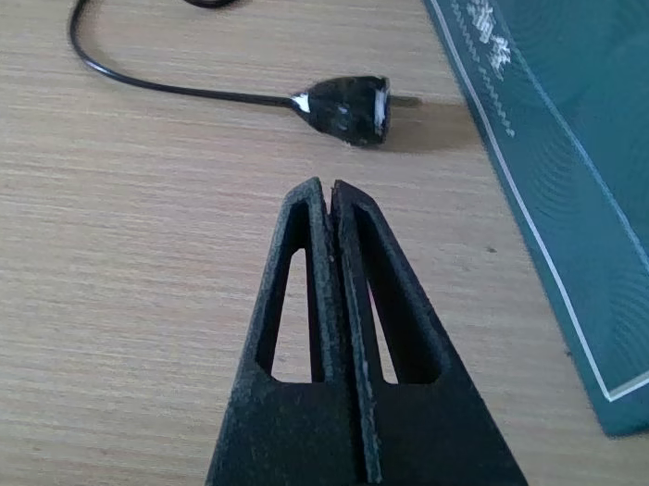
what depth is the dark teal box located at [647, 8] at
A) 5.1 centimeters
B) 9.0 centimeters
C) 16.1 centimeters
C

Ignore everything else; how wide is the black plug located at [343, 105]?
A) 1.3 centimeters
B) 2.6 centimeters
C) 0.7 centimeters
B

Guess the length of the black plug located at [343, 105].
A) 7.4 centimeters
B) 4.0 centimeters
B

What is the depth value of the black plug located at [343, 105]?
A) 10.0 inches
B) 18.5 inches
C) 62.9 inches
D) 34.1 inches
A

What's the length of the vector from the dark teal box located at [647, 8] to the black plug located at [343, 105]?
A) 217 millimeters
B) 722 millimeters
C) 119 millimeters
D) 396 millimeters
C

